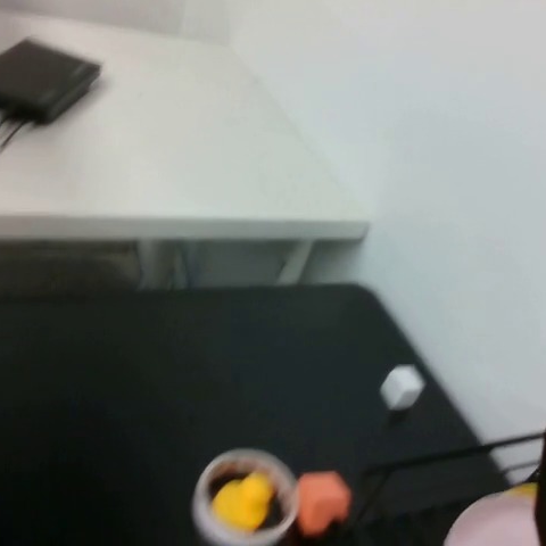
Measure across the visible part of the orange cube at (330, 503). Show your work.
Actual size ≈ 4.6 cm
Endpoints: (299, 503), (349, 503)
Size in the image = 349 − 299 = 50 px
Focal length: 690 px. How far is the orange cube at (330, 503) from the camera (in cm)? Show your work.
Depth = focal length × actual size / size in the image = 690 × 4.6 / 50 = 63.5 cm
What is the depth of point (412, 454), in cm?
74.0
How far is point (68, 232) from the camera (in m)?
0.830
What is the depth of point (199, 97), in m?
1.161
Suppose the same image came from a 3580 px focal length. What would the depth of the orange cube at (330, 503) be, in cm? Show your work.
Depth = focal length × actual size / size in the image = 3580 × 4.6 / 50 = 329.4 cm
